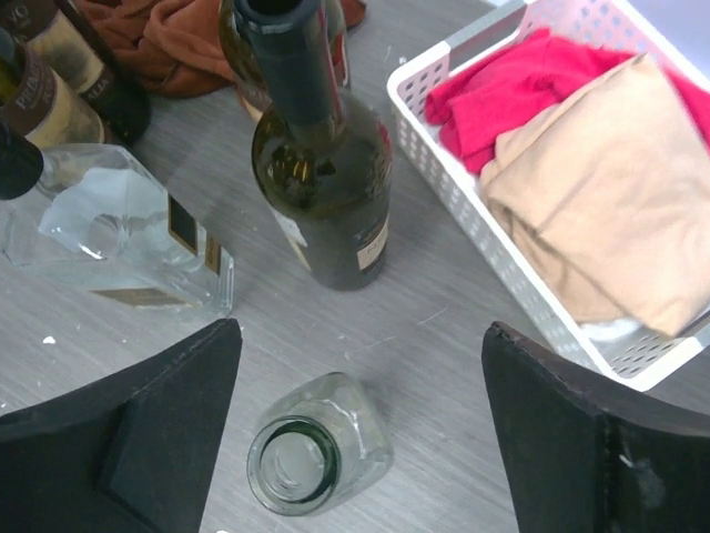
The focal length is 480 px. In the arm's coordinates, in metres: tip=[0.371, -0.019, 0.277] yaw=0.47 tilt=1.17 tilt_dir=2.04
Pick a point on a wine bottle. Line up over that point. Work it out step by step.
Wine bottle: at (322, 150)
Where the gripper would land: (360, 384)
Error right in the picture ~ -0.017 m
Error up in the picture ~ 0.090 m
Picture right, in the arm's axes = (cos(yaw), sin(yaw)) = (cos(0.47), sin(0.47)) = (0.892, 0.453)
Picture up, in the arm's axes = (-sin(yaw), cos(yaw)) = (-0.453, 0.892)
Move = error right * picture right + error up * picture up = -0.017 * (0.892, 0.453) + 0.090 * (-0.453, 0.892) = (-0.056, 0.073) m
Target = tip + move = (0.371, -0.019) + (-0.056, 0.073) = (0.315, 0.054) m
Length of the move = sqrt((-0.056)**2 + 0.073**2) = 0.092 m
Already lined up (within 0.02 m)? 0.092 >= 0.02, so no
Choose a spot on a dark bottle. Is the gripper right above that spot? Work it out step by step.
Dark bottle: at (57, 33)
Where the gripper would land: (360, 384)
Error right in the picture ~ -0.214 m
Error up in the picture ~ 0.232 m
Picture right, in the arm's axes = (cos(yaw), sin(yaw)) = (cos(0.47), sin(0.47)) = (0.892, 0.453)
Picture up, in the arm's axes = (-sin(yaw), cos(yaw)) = (-0.453, 0.892)
Move = error right * picture right + error up * picture up = -0.214 * (0.892, 0.453) + 0.232 * (-0.453, 0.892) = (-0.296, 0.110) m
Target = tip + move = (0.371, -0.019) + (-0.296, 0.110) = (0.075, 0.091) m
Length of the move = sqrt((-0.296)**2 + 0.110**2) = 0.316 m
Lined up (within 0.02 m)? 0.316 >= 0.02, so no
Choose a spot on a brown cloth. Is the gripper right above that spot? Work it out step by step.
Brown cloth: at (629, 228)
Where the gripper would land: (360, 384)
Error right in the picture ~ 0.190 m
Error up in the picture ~ 0.101 m
Picture right, in the arm's axes = (cos(yaw), sin(yaw)) = (cos(0.47), sin(0.47)) = (0.892, 0.453)
Picture up, in the arm's axes = (-sin(yaw), cos(yaw)) = (-0.453, 0.892)
Move = error right * picture right + error up * picture up = 0.190 * (0.892, 0.453) + 0.101 * (-0.453, 0.892) = (0.124, 0.176) m
Target = tip + move = (0.371, -0.019) + (0.124, 0.176) = (0.495, 0.157) m
Length of the move = sqrt(0.124**2 + 0.176**2) = 0.215 m
Lined up (within 0.02 m)? 0.215 >= 0.02, so no
